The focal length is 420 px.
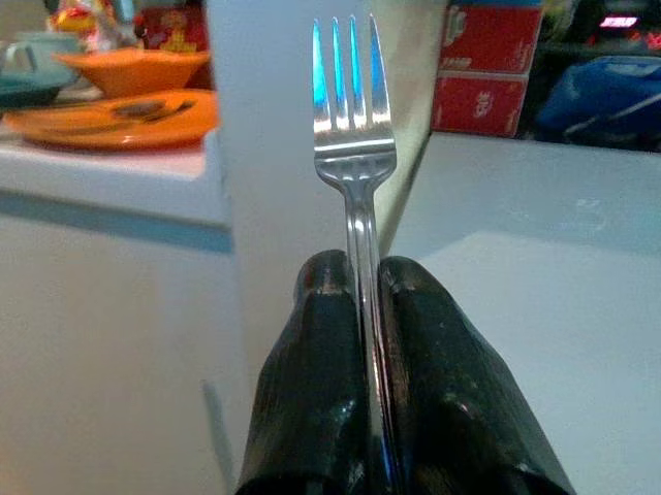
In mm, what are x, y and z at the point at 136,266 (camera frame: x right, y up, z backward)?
(-168, -21, -365)

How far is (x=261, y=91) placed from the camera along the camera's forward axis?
0.786 ft

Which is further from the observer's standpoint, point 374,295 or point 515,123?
point 515,123

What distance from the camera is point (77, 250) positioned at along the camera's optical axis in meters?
0.381

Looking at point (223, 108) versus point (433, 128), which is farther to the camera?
point (433, 128)

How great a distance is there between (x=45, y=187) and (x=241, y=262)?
0.573ft

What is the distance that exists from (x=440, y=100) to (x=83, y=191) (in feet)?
1.872

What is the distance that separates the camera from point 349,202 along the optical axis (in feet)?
0.365

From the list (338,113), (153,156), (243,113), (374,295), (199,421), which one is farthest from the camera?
(199,421)

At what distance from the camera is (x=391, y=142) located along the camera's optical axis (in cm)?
11.8

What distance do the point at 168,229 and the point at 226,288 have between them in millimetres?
64

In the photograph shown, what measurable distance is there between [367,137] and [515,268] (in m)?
0.281

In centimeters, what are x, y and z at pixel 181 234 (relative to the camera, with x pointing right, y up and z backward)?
(-11.5, 0.7, -32.5)

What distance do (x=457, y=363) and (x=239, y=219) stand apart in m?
0.246

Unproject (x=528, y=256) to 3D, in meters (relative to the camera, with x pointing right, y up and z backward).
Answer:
(0.177, -0.012, -0.374)

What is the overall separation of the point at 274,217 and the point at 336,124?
0.162 m

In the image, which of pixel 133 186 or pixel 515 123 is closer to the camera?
pixel 133 186

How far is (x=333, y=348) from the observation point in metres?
0.064

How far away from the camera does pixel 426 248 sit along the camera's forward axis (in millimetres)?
377

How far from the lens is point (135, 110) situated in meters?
0.457

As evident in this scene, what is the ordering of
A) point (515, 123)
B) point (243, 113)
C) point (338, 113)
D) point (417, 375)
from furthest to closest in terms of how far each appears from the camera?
point (515, 123), point (243, 113), point (338, 113), point (417, 375)

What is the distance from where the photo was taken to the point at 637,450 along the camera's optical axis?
19.8cm

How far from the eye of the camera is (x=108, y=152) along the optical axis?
1.119ft
